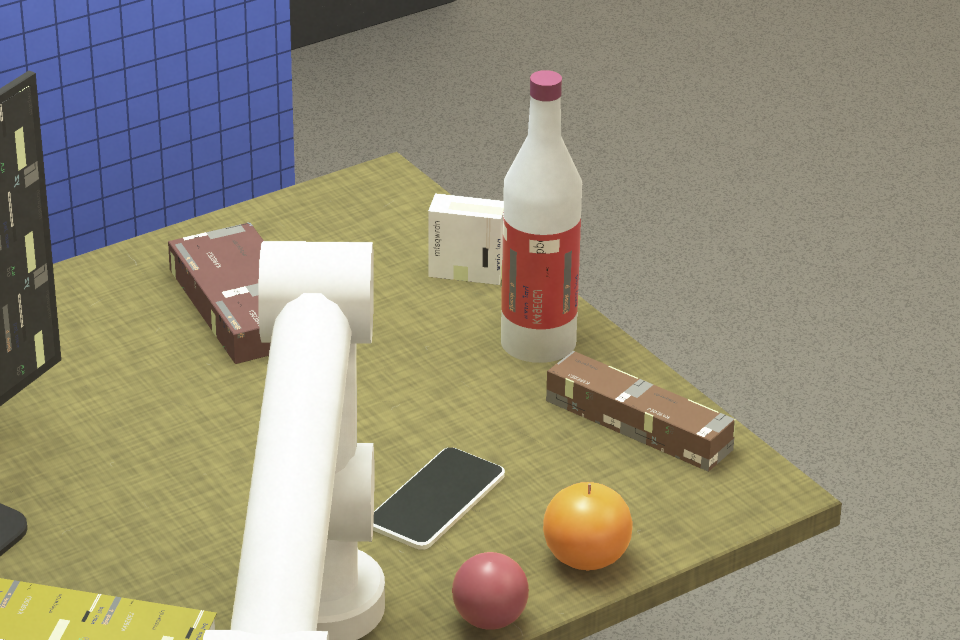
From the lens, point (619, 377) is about 2.63 m away.
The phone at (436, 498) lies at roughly 2.51 m from the camera.
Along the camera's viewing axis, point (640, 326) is 3.88 m out.
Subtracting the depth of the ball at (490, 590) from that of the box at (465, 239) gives 0.47 m.
